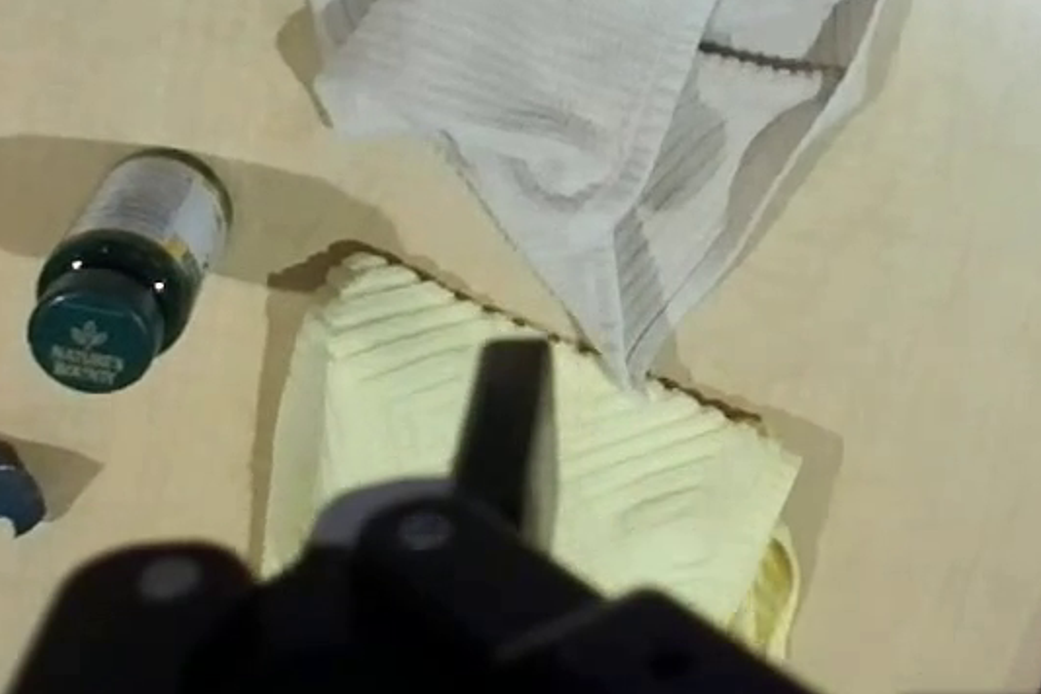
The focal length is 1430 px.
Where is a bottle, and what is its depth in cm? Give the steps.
Pixel: (121, 275)
Edge pixels: (63, 238), (194, 303)
Size in the image = sqrt((194 - 63)^2 + (303 - 238)^2) = 146 px
True size: about 4.7 cm
Depth = focal length * true size / size in the image = 1430 * 4.7 / 146 = 46.0 cm
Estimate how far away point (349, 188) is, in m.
0.562
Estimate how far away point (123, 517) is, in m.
0.622
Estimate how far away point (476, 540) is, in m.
0.114
